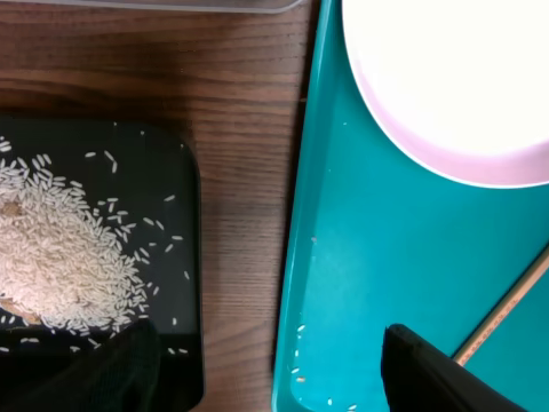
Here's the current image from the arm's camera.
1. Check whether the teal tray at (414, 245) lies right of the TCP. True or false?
true
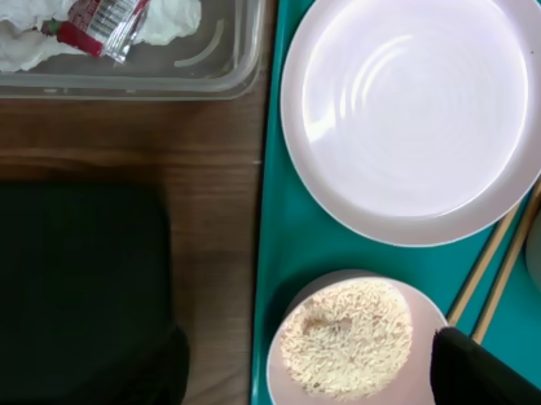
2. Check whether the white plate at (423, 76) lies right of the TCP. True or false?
true
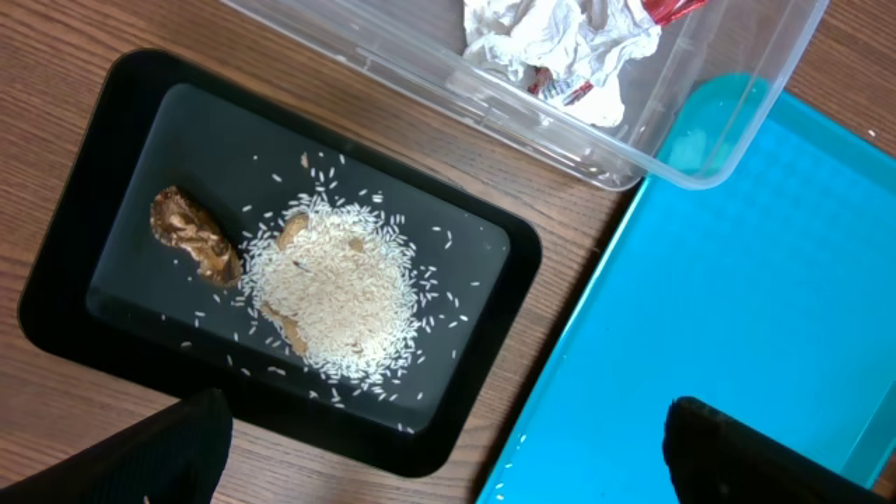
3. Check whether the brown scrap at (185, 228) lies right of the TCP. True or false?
false
